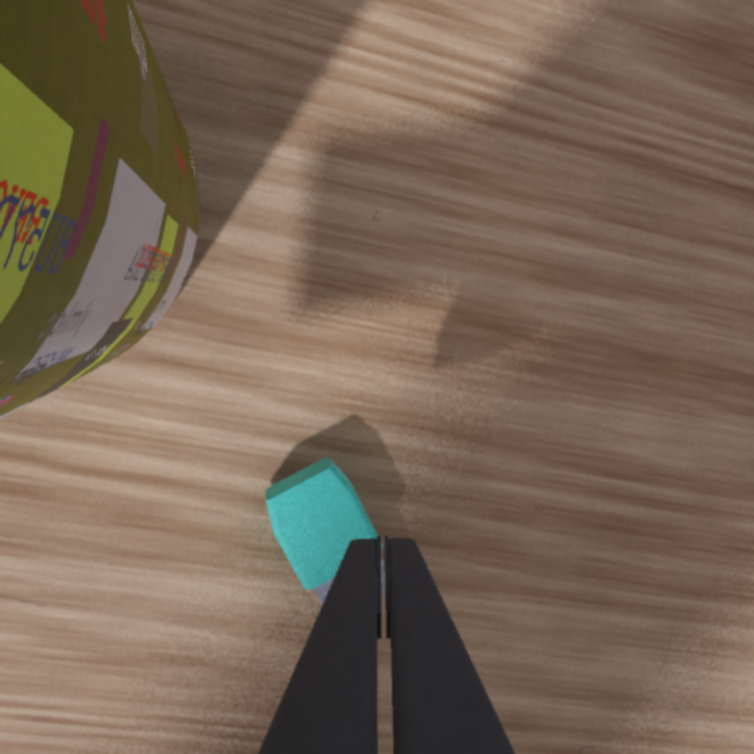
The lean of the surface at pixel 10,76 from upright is 0°.
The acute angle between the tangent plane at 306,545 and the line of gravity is 90°.
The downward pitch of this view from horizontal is 78°.
